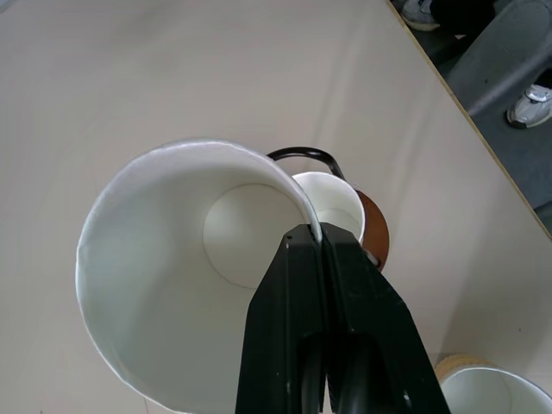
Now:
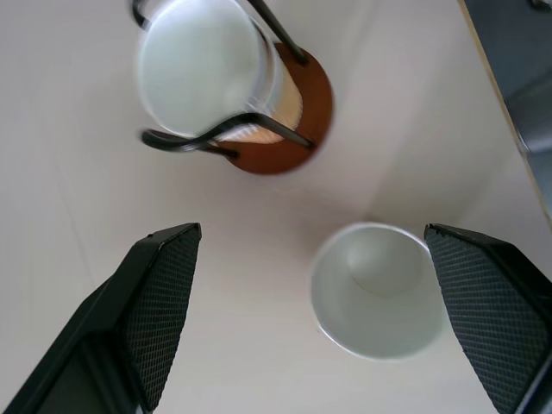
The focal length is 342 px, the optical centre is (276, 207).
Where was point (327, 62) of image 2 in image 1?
[379, 198]
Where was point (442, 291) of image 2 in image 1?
on the gripper
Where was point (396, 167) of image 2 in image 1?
[455, 289]
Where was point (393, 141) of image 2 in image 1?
[449, 266]
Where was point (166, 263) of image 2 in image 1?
on the gripper
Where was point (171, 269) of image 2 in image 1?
on the gripper
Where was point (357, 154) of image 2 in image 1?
[416, 278]
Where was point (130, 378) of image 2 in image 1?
on the gripper
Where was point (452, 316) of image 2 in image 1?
on the gripper
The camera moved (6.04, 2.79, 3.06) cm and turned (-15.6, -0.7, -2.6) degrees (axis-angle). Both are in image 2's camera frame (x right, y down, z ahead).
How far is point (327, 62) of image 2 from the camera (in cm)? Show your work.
In image 1: (379, 198)
Lens distortion: small
Corrected for the turn = (379, 198) rotated by (15.6, 0.7, 2.6) degrees = (391, 107)
Parallax in x = 391 - 327 = 64 px
Pixels from centre = 391 - 276 = 115 px
Depth = (focal length × move right - pixels from centre × move ahead) / parallax = (342 × 6.04 - 115 × 3.06) / 64 = (2065.68 - 351.9) / 64 = 1713.78 / 64 = 26.8 cm
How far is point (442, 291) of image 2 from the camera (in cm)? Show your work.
In image 1: it moves with the camera, so can't triangulate
Depth ≈ 9.7 cm
